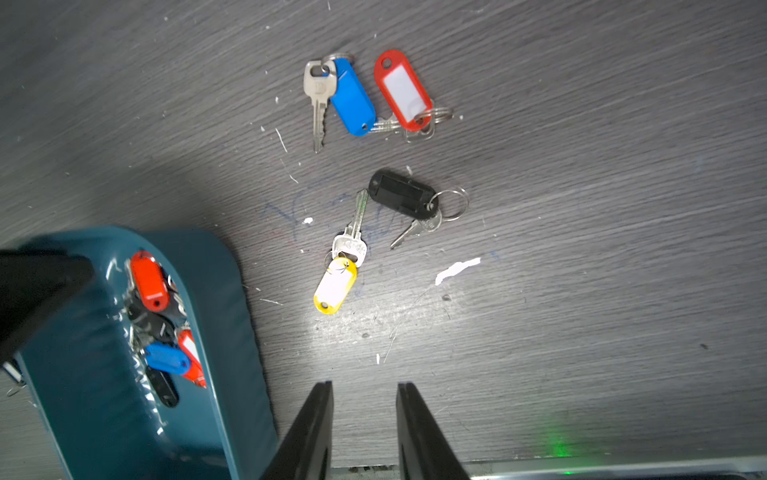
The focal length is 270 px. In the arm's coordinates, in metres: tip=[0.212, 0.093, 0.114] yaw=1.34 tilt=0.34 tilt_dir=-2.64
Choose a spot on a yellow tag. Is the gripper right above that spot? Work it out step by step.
Yellow tag: pixel (339, 277)
Where the gripper would land: (407, 283)
Error right in the image ≈ -0.050 m
Error up in the image ≈ 0.002 m
Image right, in the arm's axes = (cos(yaw), sin(yaw)) = (cos(1.34), sin(1.34)) = (0.229, 0.973)
Image up, in the arm's axes = (-sin(yaw), cos(yaw)) = (-0.973, 0.229)
Move = error right × image right + error up × image up = -0.050 × (0.229, 0.973) + 0.002 × (-0.973, 0.229) = (-0.013, -0.048) m
Goal = tip + move = (0.212, 0.093) + (-0.013, -0.048) = (0.199, 0.045) m
Length of the move = √((-0.013)² + (-0.048)²) = 0.050 m
Lined up (within 0.02 m)? 0.050 ≥ 0.02, so no
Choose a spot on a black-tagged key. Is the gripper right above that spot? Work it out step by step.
Black-tagged key: pixel (395, 191)
Where the gripper would land: (407, 283)
Error right in the image ≈ -0.010 m
Error up in the image ≈ 0.062 m
Image right, in the arm's axes = (cos(yaw), sin(yaw)) = (cos(1.34), sin(1.34)) = (0.229, 0.973)
Image up, in the arm's axes = (-sin(yaw), cos(yaw)) = (-0.973, 0.229)
Move = error right × image right + error up × image up = -0.010 × (0.229, 0.973) + 0.062 × (-0.973, 0.229) = (-0.063, 0.004) m
Goal = tip + move = (0.212, 0.093) + (-0.063, 0.004) = (0.149, 0.097) m
Length of the move = √((-0.063)² + 0.004²) = 0.063 m
Lined up (within 0.02 m)? 0.063 ≥ 0.02, so no
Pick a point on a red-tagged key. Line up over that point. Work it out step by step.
Red-tagged key: pixel (406, 95)
Where the gripper would land: (407, 283)
Error right in the image ≈ -0.005 m
Error up in the image ≈ 0.116 m
Image right, in the arm's axes = (cos(yaw), sin(yaw)) = (cos(1.34), sin(1.34)) = (0.229, 0.973)
Image up, in the arm's axes = (-sin(yaw), cos(yaw)) = (-0.973, 0.229)
Move = error right × image right + error up × image up = -0.005 × (0.229, 0.973) + 0.116 × (-0.973, 0.229) = (-0.114, 0.022) m
Goal = tip + move = (0.212, 0.093) + (-0.114, 0.022) = (0.098, 0.115) m
Length of the move = √((-0.114)² + 0.022²) = 0.116 m
Lined up before moving (within 0.02 m)? 0.116 ≥ 0.02, so no
